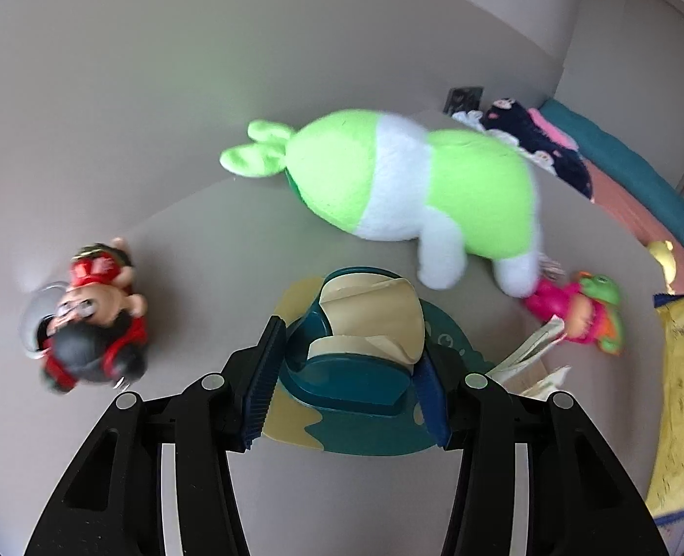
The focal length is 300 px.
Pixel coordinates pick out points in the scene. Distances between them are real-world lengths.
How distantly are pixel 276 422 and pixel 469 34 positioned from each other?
0.600m

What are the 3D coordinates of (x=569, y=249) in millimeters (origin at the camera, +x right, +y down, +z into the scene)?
(239, -25, 251)

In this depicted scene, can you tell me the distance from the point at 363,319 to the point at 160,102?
20.2 cm

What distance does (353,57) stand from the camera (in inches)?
10.09

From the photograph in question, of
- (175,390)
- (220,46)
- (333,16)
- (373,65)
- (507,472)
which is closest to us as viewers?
(507,472)

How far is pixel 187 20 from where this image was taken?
127mm

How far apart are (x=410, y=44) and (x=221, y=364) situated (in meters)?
0.407

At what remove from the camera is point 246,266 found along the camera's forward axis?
7.67 inches

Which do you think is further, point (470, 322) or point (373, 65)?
point (373, 65)

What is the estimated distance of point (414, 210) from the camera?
18.1cm

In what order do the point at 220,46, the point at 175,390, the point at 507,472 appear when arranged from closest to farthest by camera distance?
the point at 507,472 < the point at 175,390 < the point at 220,46

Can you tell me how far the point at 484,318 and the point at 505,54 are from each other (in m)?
0.741

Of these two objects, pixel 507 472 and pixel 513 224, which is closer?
pixel 507 472

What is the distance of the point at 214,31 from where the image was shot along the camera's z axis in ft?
0.484

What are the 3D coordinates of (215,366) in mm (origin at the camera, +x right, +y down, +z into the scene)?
(-69, 49, 150)

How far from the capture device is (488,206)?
164mm

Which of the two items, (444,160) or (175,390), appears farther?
(444,160)

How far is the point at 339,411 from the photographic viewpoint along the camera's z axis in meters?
0.106

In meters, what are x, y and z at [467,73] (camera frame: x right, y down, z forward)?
(0.245, -0.392, 0.449)

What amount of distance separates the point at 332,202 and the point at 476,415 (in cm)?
15.4

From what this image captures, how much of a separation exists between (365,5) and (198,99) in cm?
19.8

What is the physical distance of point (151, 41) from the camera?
121 mm

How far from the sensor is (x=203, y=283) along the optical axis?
18.2 cm
